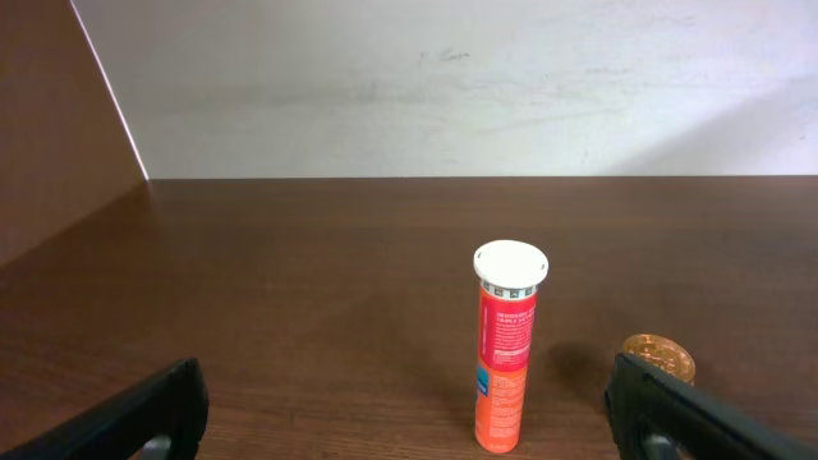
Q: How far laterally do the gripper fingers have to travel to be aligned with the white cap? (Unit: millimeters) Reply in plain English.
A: 45 millimeters to the right to line up with the white cap.
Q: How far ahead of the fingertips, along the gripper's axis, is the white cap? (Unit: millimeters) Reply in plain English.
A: Still 92 millimeters.
